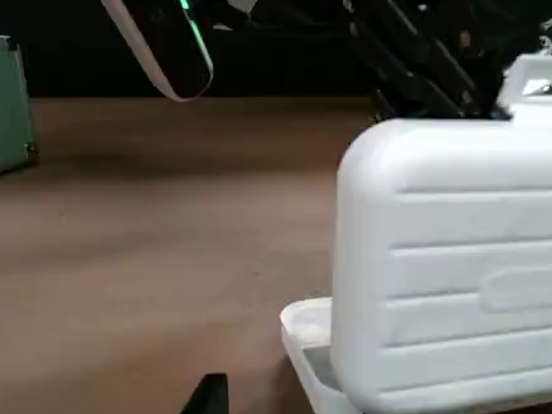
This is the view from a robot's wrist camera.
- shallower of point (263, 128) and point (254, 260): point (254, 260)
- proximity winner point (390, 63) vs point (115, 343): point (390, 63)
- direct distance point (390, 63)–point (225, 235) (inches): 7.5
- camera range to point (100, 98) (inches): 44.9
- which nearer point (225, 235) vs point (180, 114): point (225, 235)
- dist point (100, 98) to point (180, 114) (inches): 12.7
